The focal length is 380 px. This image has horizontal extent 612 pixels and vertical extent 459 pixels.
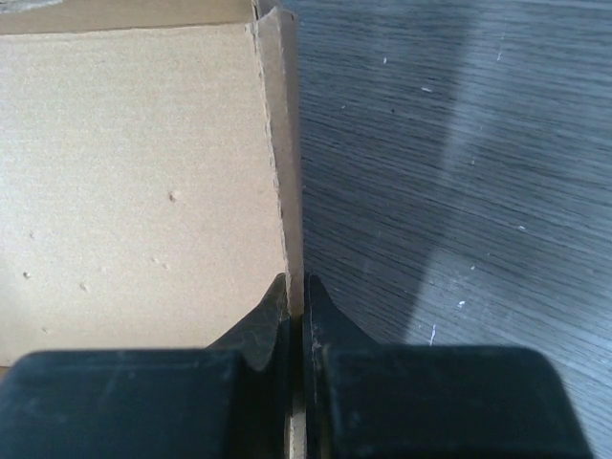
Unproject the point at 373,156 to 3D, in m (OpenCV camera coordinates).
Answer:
(0.032, -0.035, 0.168)

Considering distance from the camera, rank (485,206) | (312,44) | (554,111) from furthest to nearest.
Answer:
(312,44)
(485,206)
(554,111)

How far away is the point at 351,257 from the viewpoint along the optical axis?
190 mm

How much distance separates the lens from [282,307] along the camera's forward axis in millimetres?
105

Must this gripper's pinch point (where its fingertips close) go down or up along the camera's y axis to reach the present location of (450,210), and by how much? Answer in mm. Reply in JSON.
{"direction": "up", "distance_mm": 27}

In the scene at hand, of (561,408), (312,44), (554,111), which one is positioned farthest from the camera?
(312,44)

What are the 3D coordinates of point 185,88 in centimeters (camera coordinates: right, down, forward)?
(-4.1, -5.2, 13.3)

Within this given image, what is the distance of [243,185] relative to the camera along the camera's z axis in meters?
0.148

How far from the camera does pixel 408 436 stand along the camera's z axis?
2.9 cm

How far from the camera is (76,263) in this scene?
0.178 metres

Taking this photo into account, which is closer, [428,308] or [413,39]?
[413,39]

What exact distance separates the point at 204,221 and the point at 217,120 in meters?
0.043

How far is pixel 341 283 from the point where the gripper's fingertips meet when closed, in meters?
0.055

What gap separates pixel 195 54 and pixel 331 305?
0.095 metres

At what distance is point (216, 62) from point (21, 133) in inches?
3.49

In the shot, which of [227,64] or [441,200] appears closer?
[227,64]

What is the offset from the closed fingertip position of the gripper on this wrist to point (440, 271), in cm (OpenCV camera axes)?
(6.3, -0.2, 1.5)

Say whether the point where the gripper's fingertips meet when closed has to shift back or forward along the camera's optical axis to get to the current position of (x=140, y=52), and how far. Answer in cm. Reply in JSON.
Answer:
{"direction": "back", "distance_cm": 2.0}

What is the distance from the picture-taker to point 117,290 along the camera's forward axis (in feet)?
0.600

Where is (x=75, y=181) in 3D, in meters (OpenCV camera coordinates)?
(-0.095, -0.022, 0.157)

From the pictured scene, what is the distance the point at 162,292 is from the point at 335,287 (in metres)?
0.088

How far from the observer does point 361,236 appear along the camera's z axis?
0.600 feet

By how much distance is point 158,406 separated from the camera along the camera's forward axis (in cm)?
3.1

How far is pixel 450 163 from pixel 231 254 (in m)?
0.099

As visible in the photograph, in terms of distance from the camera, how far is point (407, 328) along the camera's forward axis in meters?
0.182

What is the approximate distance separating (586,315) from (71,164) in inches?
8.20
